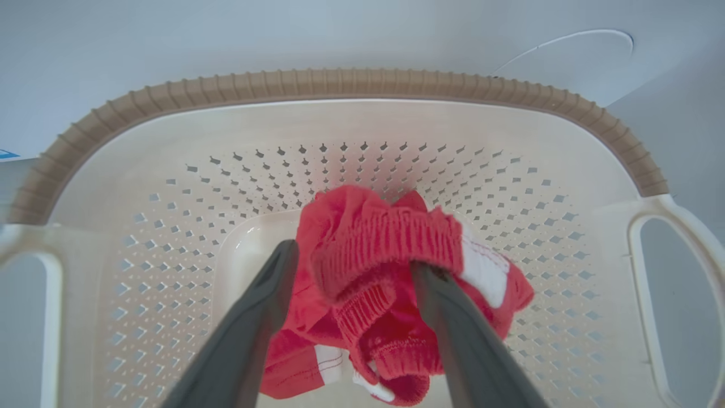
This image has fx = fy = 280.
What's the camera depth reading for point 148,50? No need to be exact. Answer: roughly 14 centimetres
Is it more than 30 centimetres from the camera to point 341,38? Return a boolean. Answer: false
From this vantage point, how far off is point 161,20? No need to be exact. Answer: roughly 13 centimetres
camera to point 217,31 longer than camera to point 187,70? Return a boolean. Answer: false
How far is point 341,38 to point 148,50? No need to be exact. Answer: roughly 11 centimetres
